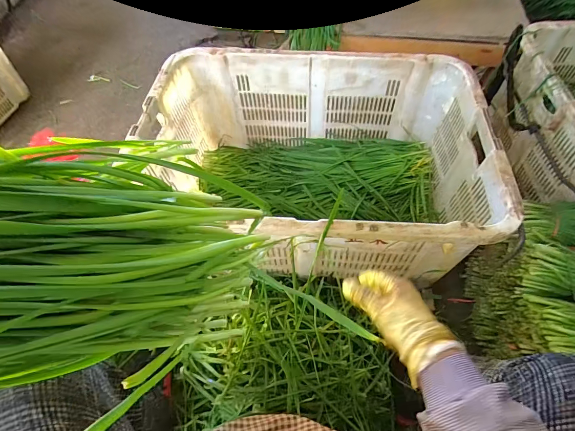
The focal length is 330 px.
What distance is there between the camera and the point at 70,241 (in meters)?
0.180

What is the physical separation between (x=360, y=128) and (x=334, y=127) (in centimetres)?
7.3

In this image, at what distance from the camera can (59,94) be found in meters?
1.285

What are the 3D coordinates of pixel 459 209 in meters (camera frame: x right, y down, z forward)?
(0.368, -0.014, 0.677)

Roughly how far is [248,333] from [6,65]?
4.116 ft

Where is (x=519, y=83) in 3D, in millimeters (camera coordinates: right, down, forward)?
(565, -322, 762)

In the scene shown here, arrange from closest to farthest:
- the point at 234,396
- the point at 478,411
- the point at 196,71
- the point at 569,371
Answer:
the point at 478,411 < the point at 569,371 < the point at 234,396 < the point at 196,71

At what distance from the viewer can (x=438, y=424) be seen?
0.939 feet

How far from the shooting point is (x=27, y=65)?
4.416 ft

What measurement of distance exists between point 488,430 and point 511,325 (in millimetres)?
435

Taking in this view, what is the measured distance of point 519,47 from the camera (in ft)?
2.450

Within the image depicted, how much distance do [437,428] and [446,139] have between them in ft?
2.119

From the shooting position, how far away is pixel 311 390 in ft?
1.702

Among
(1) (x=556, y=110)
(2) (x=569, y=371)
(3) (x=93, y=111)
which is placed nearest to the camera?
(2) (x=569, y=371)

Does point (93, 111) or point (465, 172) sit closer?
point (465, 172)

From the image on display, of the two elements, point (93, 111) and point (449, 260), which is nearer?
point (449, 260)

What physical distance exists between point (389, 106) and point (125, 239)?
77.3 cm

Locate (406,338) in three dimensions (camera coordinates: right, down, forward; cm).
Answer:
(12.7, 13.0, 33.8)

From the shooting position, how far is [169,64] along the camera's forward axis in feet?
2.389

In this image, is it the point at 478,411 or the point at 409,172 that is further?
the point at 409,172

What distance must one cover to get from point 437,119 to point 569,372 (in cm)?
64.9

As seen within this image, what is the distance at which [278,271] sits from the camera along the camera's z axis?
0.708 meters

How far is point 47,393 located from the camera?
0.307 m
